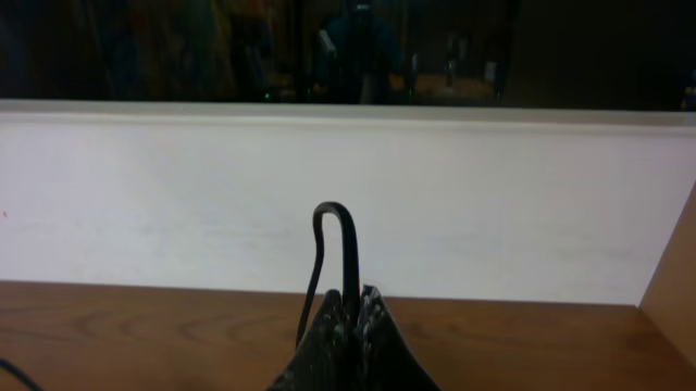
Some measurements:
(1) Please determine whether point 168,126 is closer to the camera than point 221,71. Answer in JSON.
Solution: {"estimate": true}
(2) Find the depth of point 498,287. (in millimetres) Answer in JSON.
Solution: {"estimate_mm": 697}
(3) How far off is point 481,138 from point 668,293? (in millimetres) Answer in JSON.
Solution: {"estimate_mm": 461}
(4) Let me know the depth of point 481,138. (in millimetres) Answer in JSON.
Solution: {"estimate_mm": 563}
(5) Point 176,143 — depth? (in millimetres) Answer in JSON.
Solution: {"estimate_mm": 594}
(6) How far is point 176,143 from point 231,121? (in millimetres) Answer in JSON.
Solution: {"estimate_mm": 108}
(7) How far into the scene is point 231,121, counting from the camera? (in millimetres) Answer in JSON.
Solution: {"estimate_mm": 570}
